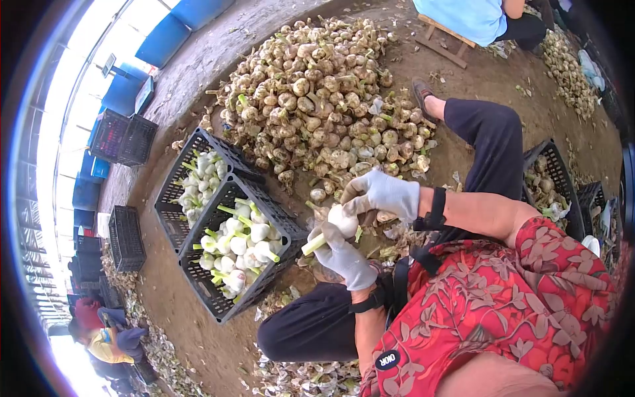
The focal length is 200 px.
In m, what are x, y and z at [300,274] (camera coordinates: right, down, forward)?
(-0.091, 0.289, 0.697)

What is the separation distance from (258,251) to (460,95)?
0.930m

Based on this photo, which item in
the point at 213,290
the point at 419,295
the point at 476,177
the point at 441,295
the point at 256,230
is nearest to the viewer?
the point at 441,295

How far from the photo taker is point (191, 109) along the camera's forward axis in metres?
0.875

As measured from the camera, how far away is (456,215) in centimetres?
26.6

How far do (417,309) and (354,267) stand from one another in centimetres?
12.7

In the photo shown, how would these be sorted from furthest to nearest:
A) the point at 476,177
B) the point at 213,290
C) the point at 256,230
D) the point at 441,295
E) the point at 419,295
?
the point at 213,290
the point at 256,230
the point at 476,177
the point at 419,295
the point at 441,295

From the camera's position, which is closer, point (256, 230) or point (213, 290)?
point (256, 230)

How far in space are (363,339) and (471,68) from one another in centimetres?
105.8

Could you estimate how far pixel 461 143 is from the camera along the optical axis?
0.622m

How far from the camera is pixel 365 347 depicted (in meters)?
0.296

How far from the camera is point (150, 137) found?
2.729 ft

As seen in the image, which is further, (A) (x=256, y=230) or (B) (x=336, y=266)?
(A) (x=256, y=230)

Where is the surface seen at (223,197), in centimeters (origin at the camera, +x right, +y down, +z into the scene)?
(-33.7, 0.9, 60.8)

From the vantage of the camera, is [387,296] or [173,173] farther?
[173,173]

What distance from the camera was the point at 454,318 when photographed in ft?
0.621

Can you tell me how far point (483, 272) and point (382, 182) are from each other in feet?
0.690

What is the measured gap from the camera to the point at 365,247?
666 millimetres

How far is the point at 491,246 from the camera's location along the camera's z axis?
290 mm

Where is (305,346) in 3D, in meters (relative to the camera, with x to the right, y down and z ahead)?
(-0.040, 0.292, 0.311)

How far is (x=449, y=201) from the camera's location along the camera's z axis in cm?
27.1

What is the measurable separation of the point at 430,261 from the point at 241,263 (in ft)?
1.704

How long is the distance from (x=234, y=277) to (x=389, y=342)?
464 mm
